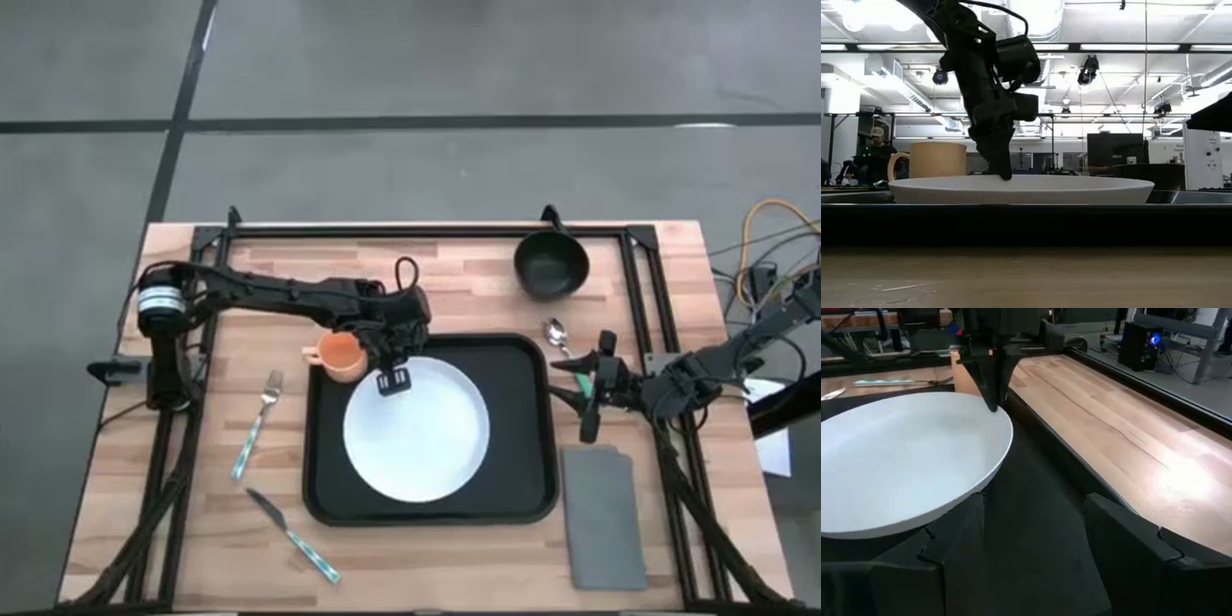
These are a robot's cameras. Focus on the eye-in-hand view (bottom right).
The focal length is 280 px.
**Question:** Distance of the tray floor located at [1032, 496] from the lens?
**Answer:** 0.285 metres

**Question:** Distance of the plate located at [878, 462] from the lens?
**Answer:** 0.318 metres

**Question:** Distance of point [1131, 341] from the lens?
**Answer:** 3.330 metres

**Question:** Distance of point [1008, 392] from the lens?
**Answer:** 0.476 metres

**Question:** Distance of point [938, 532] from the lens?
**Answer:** 0.072 metres

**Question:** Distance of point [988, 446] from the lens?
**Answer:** 0.328 metres

